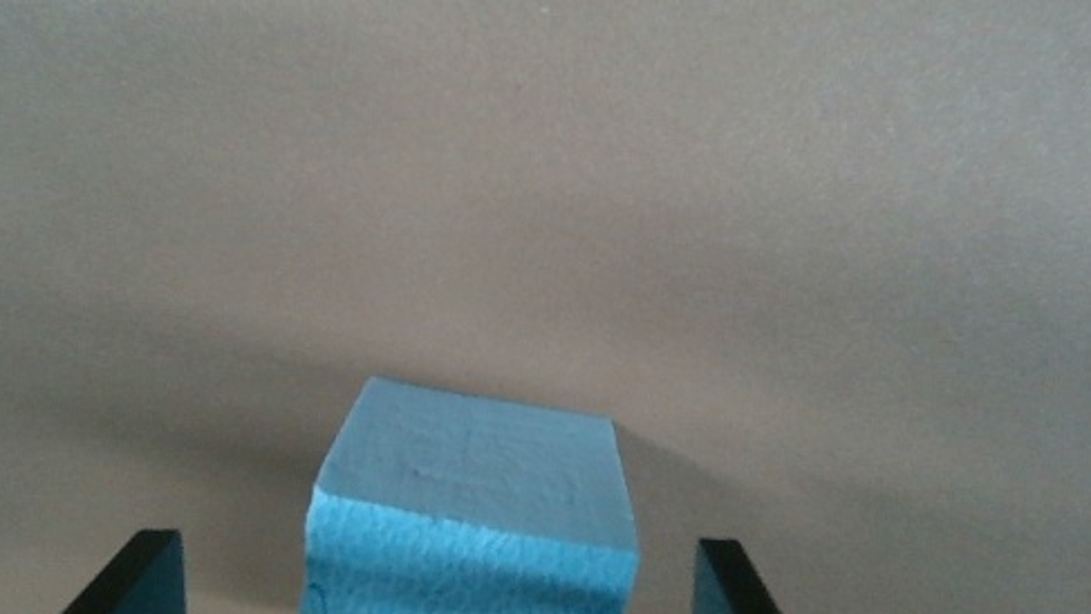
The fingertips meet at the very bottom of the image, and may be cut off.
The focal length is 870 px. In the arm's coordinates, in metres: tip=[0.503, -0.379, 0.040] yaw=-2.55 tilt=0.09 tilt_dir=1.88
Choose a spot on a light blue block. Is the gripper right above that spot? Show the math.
Light blue block: at (471, 532)
Spot straight below the gripper: (440, 589)
Error right in the picture ≈ 0.008 m
Error up in the picture ≈ 0.023 m
Picture right, in the arm's axes = (cos(yaw), sin(yaw)) = (cos(-2.55), sin(-2.55)) = (-0.830, -0.558)
Picture up, in the arm's axes = (-sin(yaw), cos(yaw)) = (0.558, -0.830)
Move = error right · picture right + error up · picture up = 0.008 · (-0.830, -0.558) + 0.023 · (0.558, -0.830) = (0.006, -0.024) m
Target = tip + move = (0.503, -0.379) + (0.006, -0.024) = (0.509, -0.403) m
Distance to move = √(0.006² + (-0.024)²) = 0.025 m
Lined up (within 0.02 m)? 0.025 ≥ 0.02, so no
